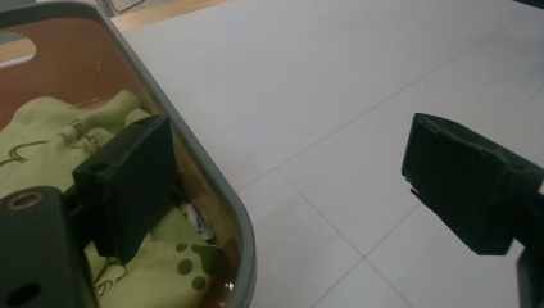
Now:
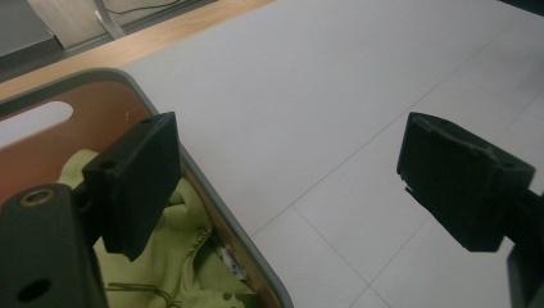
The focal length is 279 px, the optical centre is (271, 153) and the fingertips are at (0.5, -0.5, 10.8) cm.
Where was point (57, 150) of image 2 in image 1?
[11, 93]
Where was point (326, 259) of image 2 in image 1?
[313, 226]
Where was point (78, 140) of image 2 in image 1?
[39, 85]
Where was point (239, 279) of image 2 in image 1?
[204, 239]
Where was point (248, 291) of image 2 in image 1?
[210, 245]
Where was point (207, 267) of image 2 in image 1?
[165, 223]
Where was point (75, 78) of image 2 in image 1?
[41, 9]
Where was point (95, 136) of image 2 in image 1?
[60, 83]
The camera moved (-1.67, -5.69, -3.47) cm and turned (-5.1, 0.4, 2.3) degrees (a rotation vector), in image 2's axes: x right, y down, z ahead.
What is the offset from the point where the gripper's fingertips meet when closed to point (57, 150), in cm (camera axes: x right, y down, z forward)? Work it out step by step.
Same point in image 1: (11, 93)
Lens distortion: small
Corrected for the turn = (11, 93) rotated by (5.1, -0.4, -2.3) degrees = (-1, 77)
Parallax in y = 77 − 150 = -73 px
Pixels from centre = 77 − 153 = -76 px
Depth = (focal length × move down − pixels from centre × move ahead) ÷ parallax = (279 × (-5.69) − (-76) × (-3.47)) ÷ (-73) = (-1587.51 − 263.72) ÷ (-73) = -1851.23 ÷ (-73) = 25.4 cm
Right of the camera ≈ -19.8 cm
Down from the camera ≈ -0.3 cm
From the fingertips = (right, down, depth) − fingertips = (-19.8, -0.3, 25.4) − (0.5, -0.5, 10.8) = (-20.3, 0.2, 14.6) cm
Between the fingers? no
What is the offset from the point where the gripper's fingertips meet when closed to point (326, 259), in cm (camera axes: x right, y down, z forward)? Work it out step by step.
Same point in image 1: (313, 226)
Lens distortion: small
Corrected for the turn = (313, 226) rotated by (5.1, -0.4, -2.3) degrees = (313, 198)
Parallax in y = 198 − 259 = -61 px
Pixels from centre = 198 − 153 = 45 px
Depth = (focal length × move down − pixels from centre × move ahead) ÷ parallax = (279 × (-5.69) − 45 × (-3.47)) ÷ (-61) = (-1587.51 − (-156.15)) ÷ (-61) = -1431.36 ÷ (-61) = 23.5 cm
Right of the camera = (x − centre x) × depth ÷ focal length = (326 − 271) × 23.5 ÷ 279 = 4.6 cm
Down from the camera = (y − centre y) × depth ÷ focal length = (259 − 153) × 23.5 ÷ 279 = 8.9 cm
From the fingertips = (right, down, depth) − fingertips = (4.6, 8.9, 23.5) − (0.5, -0.5, 10.8) = (4.1, 9.4, 12.7) cm
Between the fingers? no
